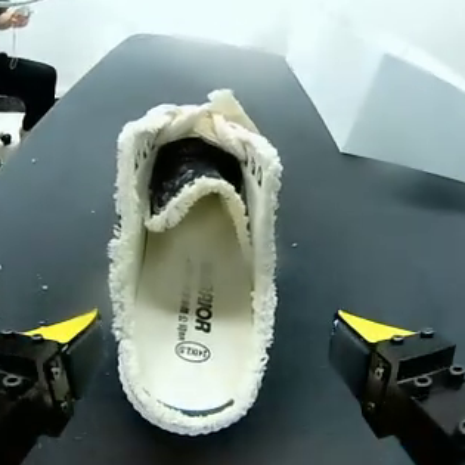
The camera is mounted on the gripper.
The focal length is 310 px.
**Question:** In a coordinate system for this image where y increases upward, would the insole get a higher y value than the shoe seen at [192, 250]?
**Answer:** no

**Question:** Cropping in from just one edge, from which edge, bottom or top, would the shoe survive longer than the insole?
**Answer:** bottom

